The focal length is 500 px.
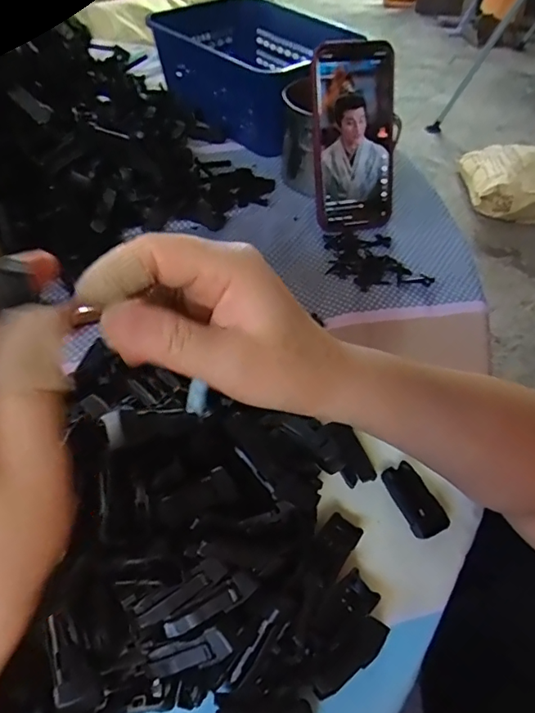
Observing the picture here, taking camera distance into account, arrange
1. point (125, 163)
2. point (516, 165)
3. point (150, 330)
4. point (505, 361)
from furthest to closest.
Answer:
point (516, 165)
point (505, 361)
point (125, 163)
point (150, 330)

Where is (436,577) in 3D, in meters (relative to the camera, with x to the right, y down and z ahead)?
(0.098, 0.128, 0.289)

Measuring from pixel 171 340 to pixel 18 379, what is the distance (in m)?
0.05

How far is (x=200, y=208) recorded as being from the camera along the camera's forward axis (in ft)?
1.65

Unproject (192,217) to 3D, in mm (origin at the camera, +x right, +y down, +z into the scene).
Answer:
(-74, -137, 494)

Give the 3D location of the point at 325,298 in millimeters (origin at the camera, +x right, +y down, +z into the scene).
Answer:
(51, -51, 439)

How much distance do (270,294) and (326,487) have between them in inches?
6.61

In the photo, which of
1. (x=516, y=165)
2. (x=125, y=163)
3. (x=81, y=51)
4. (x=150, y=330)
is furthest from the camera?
(x=516, y=165)

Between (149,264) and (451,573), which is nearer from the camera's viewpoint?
(149,264)

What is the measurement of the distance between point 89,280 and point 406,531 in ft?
0.77

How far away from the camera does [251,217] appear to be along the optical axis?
0.51m

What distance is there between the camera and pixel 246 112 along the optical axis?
580mm

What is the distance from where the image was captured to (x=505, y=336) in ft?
5.04

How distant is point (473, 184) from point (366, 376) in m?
2.12

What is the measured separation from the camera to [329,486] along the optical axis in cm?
32.4

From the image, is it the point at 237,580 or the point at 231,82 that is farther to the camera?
the point at 231,82

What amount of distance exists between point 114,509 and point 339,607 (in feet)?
0.44

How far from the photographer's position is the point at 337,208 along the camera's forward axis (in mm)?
495

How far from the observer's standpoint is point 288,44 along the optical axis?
0.69 meters

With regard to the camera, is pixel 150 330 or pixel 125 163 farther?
pixel 125 163

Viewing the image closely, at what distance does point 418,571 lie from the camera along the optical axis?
0.956 feet

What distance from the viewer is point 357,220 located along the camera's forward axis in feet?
1.65

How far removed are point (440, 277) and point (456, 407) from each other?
0.750 ft
